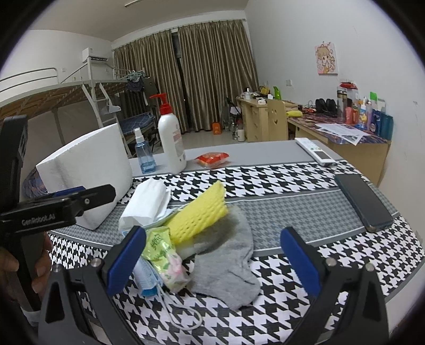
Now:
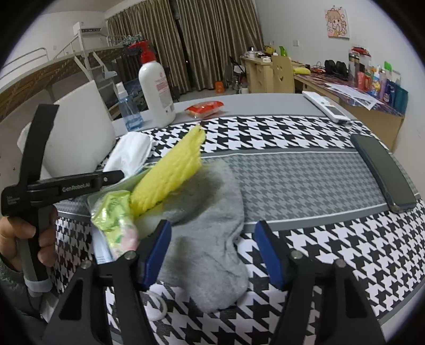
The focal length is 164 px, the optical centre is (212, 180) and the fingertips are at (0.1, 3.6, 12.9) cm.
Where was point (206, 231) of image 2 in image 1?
[227, 256]
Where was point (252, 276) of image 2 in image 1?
[262, 285]
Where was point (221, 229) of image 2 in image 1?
[238, 254]
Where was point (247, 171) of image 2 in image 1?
[252, 213]
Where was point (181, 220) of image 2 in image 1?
[206, 249]
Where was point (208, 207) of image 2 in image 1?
[227, 239]
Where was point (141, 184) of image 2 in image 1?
[176, 222]
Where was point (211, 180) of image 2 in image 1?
[229, 220]
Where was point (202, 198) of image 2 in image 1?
[222, 233]
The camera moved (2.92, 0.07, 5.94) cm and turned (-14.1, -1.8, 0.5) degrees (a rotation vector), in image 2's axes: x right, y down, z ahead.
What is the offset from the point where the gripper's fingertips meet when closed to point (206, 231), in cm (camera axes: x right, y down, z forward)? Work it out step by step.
Match in image 1: (227, 256)
Lens distortion: too large to triangulate
Depth ≈ 13.4 cm
Right of the camera = (x − centre x) × depth / focal length = (206 − 212) × 13.4 / 164 = -0.5 cm
Down from the camera = (y − centre y) × depth / focal length = (231 − 180) × 13.4 / 164 = 4.2 cm
From the fingertips = (right, down, depth) − fingertips = (-0.5, 4.2, 13.4) − (0.1, 3.6, 12.9) = (-0.6, 0.6, 0.5) cm
If I closed now, would that point be between the fingertips? yes
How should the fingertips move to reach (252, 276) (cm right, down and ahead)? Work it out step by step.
Match in image 1: (262, 285)
Lens distortion: too large to triangulate
Depth ≈ 10.9 cm
Right of the camera ≈ 3.1 cm
Down from the camera ≈ 7.5 cm
From the fingertips = (right, down, depth) − fingertips = (3.1, 7.5, 10.9) − (0.1, 3.6, 12.9) = (3.0, 3.9, -2.0) cm
If I closed now, would that point be between the fingertips? no
